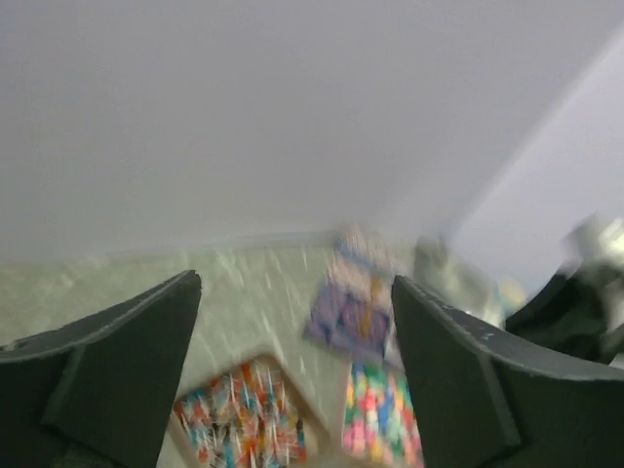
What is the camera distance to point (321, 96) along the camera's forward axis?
649mm

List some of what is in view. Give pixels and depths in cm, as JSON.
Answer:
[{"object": "stick sweets", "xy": [239, 419], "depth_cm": 59.6}]

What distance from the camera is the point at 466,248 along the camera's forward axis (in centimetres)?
116.0

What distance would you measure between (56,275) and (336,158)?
564 mm

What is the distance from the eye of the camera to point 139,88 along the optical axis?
526 millimetres

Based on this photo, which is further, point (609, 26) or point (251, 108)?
point (609, 26)

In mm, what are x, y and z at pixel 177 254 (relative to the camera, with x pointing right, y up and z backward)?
(-274, -38, -786)

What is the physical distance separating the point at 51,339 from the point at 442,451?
91 millimetres

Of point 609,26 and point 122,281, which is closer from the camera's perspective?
point 122,281

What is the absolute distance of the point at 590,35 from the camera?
0.78 meters

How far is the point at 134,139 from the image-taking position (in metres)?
0.58

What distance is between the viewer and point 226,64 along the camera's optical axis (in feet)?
1.81

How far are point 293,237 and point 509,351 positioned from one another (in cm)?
82.5

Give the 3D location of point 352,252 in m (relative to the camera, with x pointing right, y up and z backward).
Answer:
(0.111, -0.041, -1.016)

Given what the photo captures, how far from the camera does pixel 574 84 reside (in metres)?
0.87

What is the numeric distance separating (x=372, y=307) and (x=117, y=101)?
25.89 inches

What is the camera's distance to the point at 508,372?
6.3 cm

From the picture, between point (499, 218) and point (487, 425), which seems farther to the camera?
point (499, 218)
